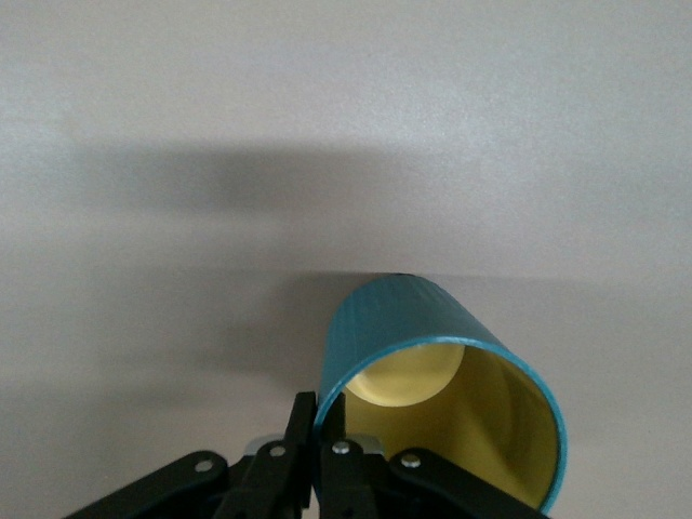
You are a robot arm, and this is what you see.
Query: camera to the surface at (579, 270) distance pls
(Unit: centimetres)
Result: 21.1cm
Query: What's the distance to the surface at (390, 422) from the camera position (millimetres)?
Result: 207mm
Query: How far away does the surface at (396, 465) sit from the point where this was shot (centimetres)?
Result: 10.8cm
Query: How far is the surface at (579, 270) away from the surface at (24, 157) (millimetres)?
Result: 285mm
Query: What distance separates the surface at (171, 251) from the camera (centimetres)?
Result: 21.7cm
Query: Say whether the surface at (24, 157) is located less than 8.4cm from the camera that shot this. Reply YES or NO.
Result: NO
